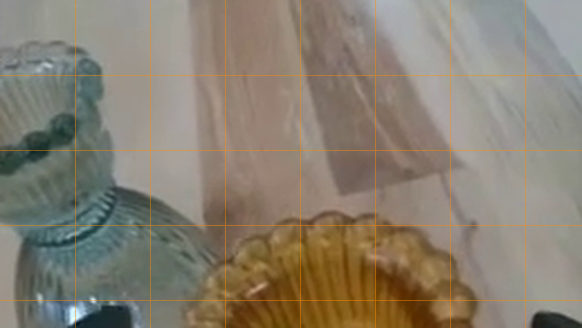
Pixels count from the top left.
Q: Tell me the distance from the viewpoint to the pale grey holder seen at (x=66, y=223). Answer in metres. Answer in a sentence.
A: It's about 0.151 meters away.
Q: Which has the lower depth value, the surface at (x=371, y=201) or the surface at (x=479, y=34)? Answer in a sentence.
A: That's the surface at (x=371, y=201).
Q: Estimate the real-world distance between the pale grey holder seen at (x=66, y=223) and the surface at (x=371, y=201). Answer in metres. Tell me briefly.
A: About 0.102 meters apart.
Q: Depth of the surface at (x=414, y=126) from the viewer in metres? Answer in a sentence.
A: The depth is 0.244 meters.
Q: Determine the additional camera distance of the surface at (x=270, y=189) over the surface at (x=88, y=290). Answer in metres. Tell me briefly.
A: Looks like 0.073 meters.
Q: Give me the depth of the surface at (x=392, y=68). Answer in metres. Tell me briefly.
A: Roughly 0.269 meters.
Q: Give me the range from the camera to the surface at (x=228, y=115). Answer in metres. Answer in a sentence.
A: I'd estimate 0.268 meters.
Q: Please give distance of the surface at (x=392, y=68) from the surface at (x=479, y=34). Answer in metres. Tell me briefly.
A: Roughly 0.035 meters.
